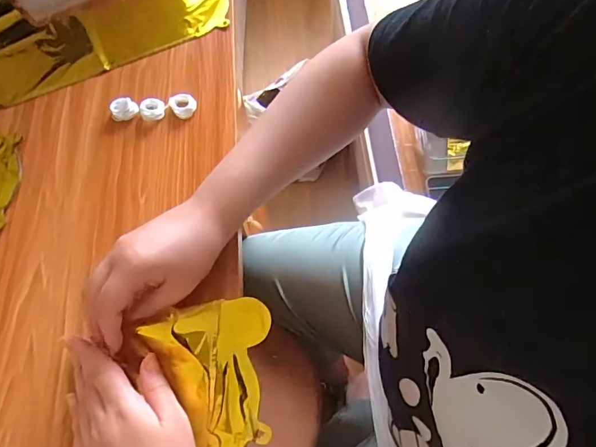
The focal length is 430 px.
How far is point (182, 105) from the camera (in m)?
0.500
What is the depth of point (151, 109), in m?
0.499
